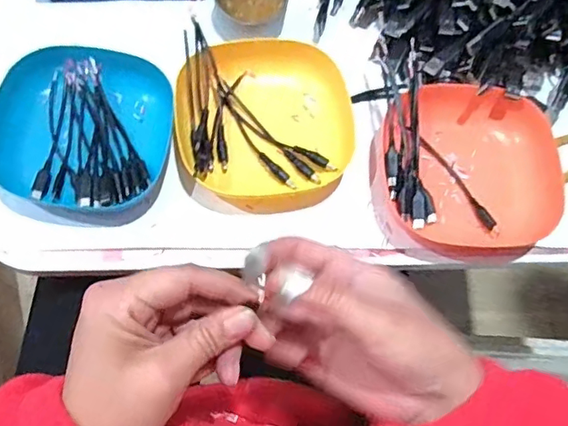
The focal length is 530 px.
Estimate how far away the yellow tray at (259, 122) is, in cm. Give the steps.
Opposite edges: (173, 125), (355, 126)
True size ~ 15.0 cm
Size in pixels = sqrt((355 - 173)**2 + (126 - 125)**2) = 182 px
Depth = focal length * true size / size in pixels = 530 * 15.0 / 182 = 43.7 cm
